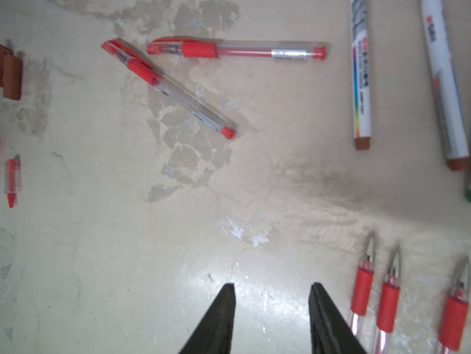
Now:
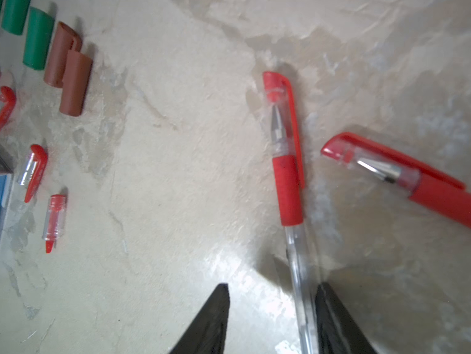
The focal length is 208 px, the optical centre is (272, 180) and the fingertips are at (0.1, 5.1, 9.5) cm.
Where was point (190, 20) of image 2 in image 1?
[76, 16]
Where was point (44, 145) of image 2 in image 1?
out of view
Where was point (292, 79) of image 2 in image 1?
[132, 27]
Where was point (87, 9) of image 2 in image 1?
[13, 32]
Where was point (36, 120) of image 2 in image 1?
out of view
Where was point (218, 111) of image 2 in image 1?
[102, 58]
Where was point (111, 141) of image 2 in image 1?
[44, 106]
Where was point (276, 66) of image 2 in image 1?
[124, 24]
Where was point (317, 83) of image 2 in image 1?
[143, 25]
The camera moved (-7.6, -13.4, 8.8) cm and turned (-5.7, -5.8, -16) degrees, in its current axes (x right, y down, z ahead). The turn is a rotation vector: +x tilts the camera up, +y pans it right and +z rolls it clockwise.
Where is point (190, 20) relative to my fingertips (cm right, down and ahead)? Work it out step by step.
In image 1: (76, 16)
Lens distortion: small, but non-square pixels can throw off triangulation
Estimated depth ≈ 11.9 cm
Right of the camera ≈ -4.7 cm
Down from the camera ≈ -8.6 cm
From the fingertips = (right, down, depth) − fingertips = (-4.7, -8.6, 11.9) − (0.1, 5.1, 9.5) = (-4.8, -13.7, 2.4) cm
Between the fingers? no
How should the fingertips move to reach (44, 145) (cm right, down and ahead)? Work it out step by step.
In image 1: out of view, so can't triangulate
Estimated depth ≈ 18.0 cm
Right of the camera ≈ -19.8 cm
Down from the camera ≈ -2.8 cm
From the fingertips = (right, down, depth) − fingertips = (-19.8, -2.8, 18.0) − (0.1, 5.1, 9.5) = (-19.9, -7.9, 8.5) cm
Between the fingers? no
